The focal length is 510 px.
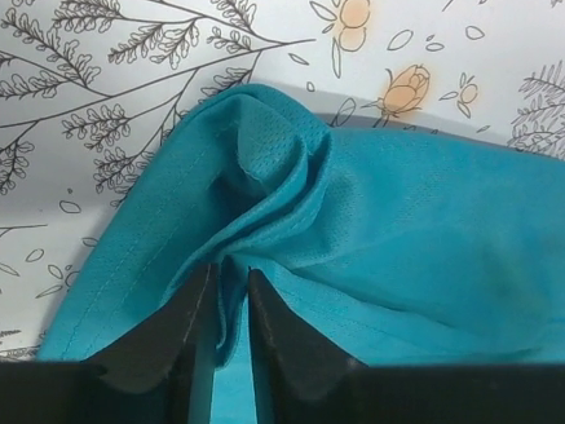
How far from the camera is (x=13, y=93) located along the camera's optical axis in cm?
12.8

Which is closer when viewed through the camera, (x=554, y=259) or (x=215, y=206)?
(x=215, y=206)

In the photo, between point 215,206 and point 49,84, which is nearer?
point 49,84

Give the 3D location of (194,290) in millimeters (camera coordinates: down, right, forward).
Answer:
(18, -21, 118)

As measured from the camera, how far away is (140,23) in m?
0.13

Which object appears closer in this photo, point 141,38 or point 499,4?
point 141,38

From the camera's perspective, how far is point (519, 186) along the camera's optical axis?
230 mm

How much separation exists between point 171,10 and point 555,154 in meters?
0.19

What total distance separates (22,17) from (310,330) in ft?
0.33

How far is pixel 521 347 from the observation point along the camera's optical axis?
0.993ft

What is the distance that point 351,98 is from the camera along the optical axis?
6.94 inches

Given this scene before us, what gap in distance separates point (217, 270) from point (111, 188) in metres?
0.04

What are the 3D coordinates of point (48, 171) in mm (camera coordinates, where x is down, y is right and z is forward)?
(-12, -69, 143)

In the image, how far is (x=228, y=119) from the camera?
0.15 m

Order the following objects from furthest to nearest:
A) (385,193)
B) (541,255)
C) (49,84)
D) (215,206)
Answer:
(541,255) → (385,193) → (215,206) → (49,84)

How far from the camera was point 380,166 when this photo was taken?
0.594 feet

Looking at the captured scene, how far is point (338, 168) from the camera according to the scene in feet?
0.56

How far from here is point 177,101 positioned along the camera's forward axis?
0.15m

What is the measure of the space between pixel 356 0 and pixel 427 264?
0.12 m

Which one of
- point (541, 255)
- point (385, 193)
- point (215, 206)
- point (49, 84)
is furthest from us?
point (541, 255)

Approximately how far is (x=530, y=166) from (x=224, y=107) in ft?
0.48

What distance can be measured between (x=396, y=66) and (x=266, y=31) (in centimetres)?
5.1

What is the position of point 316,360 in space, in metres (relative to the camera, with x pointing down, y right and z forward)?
(0.023, 0.005, 0.081)
